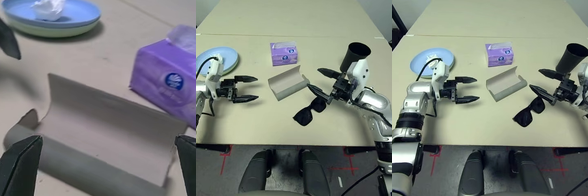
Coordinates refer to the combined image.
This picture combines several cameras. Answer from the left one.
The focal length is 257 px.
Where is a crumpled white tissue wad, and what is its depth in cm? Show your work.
Pixel: (48, 6)
Edge pixels: (34, 2), (62, 9)
Size in the image = √((62 - 34)² + (9 - 2)²) = 29 px
True size ≈ 5.4 cm
Distance from the camera = focal length · true size / size in the image = 257 · 5.4 / 29 = 47.9 cm
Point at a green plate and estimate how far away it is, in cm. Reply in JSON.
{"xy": [67, 30], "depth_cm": 44.0}
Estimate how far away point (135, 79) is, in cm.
34.7
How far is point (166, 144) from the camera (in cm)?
26.4
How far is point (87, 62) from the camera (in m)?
0.416
